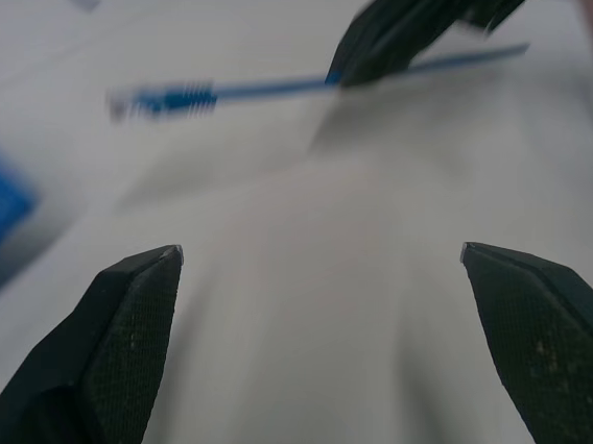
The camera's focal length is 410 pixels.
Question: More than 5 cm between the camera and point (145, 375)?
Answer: Yes.

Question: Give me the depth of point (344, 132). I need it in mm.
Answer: 219 mm.

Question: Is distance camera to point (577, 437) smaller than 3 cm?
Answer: No.

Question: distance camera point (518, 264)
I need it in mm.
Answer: 79 mm.

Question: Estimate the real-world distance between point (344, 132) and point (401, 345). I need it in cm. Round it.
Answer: 12 cm.

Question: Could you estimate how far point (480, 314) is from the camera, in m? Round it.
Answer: 0.09 m.

